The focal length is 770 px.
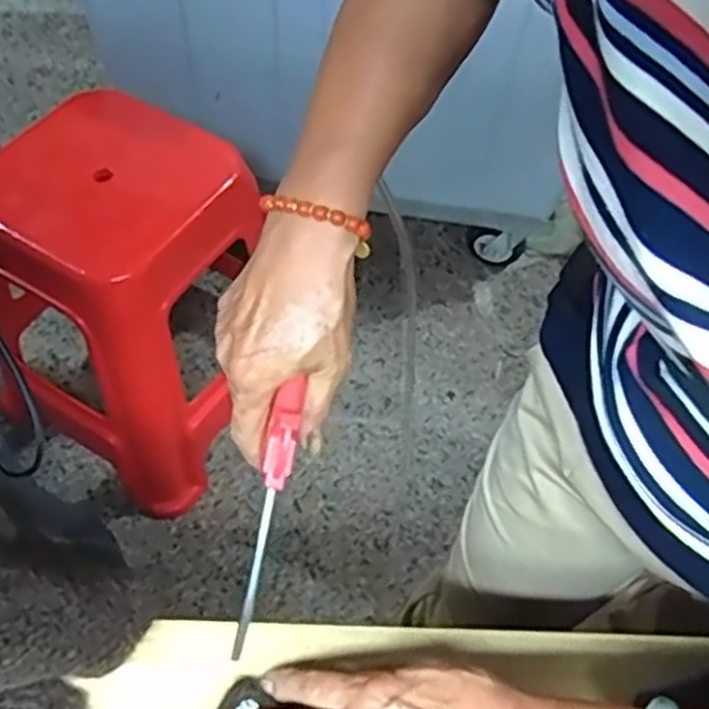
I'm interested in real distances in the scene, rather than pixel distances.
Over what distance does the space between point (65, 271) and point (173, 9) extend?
19.40 inches

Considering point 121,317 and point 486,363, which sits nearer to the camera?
point 121,317

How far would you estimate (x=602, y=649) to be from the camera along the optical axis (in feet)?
1.634

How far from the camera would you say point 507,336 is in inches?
60.65

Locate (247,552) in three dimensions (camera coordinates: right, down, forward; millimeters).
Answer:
(-176, 324, 1255)

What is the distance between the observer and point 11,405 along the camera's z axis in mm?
1370

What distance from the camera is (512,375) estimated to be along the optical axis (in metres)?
1.481

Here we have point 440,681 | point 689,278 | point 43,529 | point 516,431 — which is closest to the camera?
point 689,278

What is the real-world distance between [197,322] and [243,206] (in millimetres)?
524

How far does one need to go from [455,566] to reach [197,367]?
2.857 feet

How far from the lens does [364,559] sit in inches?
49.20

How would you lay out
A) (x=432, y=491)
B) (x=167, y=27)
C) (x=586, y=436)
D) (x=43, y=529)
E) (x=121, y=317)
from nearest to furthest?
(x=586, y=436)
(x=43, y=529)
(x=121, y=317)
(x=167, y=27)
(x=432, y=491)

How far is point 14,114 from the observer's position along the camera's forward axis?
181.3 cm

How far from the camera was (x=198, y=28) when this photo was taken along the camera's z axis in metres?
1.199

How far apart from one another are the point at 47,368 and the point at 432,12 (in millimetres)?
1207

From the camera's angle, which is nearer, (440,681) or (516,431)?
(440,681)

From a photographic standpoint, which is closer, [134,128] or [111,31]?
[134,128]

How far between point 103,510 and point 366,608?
456 mm

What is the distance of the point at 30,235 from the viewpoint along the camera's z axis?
0.950m

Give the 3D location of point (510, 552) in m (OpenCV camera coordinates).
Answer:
(0.125, 0.160, 0.628)

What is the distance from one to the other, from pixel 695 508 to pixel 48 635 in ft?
1.128

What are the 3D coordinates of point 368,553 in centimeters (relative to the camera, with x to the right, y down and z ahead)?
(2.2, 32.4, 125.7)

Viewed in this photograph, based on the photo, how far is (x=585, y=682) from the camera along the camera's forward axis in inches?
19.20
